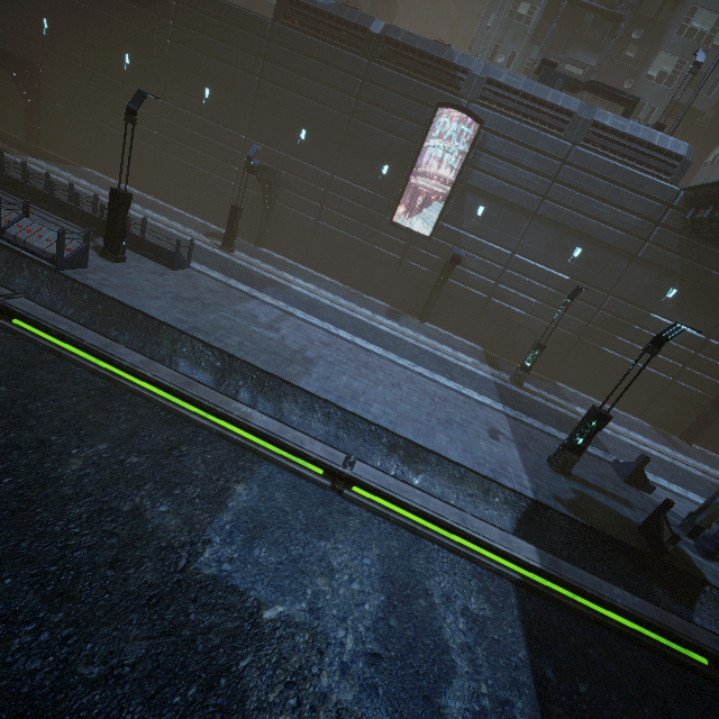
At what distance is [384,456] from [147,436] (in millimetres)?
5966

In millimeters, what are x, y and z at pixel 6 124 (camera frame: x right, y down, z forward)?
(-25369, -16899, 25812)

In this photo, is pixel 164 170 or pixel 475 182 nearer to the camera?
pixel 475 182

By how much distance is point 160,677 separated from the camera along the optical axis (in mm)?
4785

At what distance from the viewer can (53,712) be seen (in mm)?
4184

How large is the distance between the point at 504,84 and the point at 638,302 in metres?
14.3

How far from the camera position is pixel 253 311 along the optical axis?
46.2 ft

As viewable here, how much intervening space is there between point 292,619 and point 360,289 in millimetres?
20341

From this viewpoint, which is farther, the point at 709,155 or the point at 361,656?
the point at 709,155

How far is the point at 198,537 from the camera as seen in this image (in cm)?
662

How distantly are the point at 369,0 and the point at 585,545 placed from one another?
1741 inches

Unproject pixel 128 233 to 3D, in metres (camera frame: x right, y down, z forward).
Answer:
(-9.34, -5.11, 14.55)

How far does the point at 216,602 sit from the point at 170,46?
96.6ft

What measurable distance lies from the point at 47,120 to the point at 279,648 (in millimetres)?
35319

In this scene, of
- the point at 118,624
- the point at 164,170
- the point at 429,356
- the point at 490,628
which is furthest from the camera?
the point at 164,170

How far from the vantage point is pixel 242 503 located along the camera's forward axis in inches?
299

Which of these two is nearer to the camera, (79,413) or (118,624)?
(118,624)

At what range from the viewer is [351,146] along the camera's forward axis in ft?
70.6

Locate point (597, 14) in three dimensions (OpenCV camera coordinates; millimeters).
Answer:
(17205, -25014, 26031)

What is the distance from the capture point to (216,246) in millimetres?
20188

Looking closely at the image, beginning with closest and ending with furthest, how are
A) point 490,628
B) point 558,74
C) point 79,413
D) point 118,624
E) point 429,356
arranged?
1. point 118,624
2. point 490,628
3. point 79,413
4. point 429,356
5. point 558,74

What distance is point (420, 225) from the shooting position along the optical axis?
21.9m

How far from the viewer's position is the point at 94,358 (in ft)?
31.0
